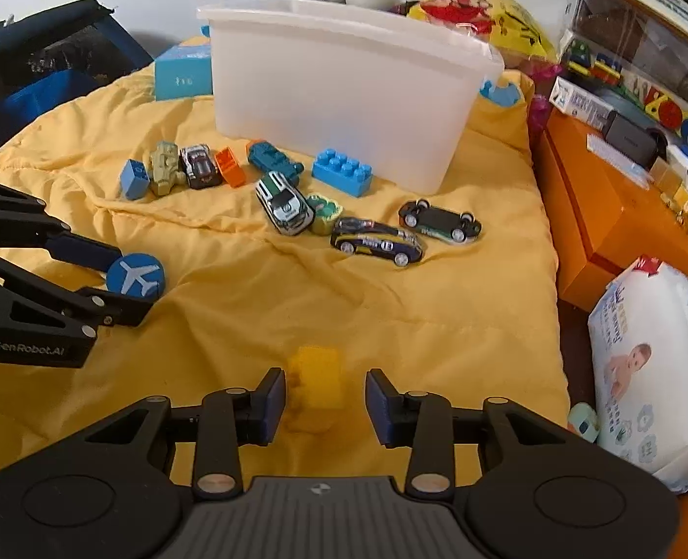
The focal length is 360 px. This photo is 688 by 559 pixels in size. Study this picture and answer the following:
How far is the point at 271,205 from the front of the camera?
0.24m

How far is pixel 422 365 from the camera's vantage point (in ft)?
0.63

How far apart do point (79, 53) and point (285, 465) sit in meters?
1.21

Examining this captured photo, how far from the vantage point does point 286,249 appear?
0.23 m

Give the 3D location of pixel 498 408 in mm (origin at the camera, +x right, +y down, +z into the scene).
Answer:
(40, 32, 83)

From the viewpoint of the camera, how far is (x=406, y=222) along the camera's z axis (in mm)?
270

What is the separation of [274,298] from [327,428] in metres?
0.08

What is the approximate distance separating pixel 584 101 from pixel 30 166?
2.009 ft

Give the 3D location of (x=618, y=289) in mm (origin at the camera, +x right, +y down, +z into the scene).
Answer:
(208, 6, 219)

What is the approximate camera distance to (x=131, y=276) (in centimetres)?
19.2

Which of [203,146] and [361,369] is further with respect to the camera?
[203,146]

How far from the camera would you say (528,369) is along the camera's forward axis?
19.5cm

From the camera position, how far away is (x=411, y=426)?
92mm

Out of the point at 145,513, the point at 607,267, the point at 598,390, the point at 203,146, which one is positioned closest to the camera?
the point at 145,513

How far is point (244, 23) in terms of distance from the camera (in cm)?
24.0

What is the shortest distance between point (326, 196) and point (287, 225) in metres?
0.07

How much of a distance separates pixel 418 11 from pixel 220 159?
1.320 ft

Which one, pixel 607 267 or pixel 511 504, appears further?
pixel 607 267

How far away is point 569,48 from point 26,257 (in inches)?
25.81

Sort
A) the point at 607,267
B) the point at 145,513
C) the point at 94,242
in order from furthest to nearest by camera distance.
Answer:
1. the point at 607,267
2. the point at 94,242
3. the point at 145,513

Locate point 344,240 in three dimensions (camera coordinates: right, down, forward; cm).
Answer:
(0.0, -2.6, 24.1)

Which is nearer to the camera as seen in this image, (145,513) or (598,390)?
(145,513)

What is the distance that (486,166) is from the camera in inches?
14.48
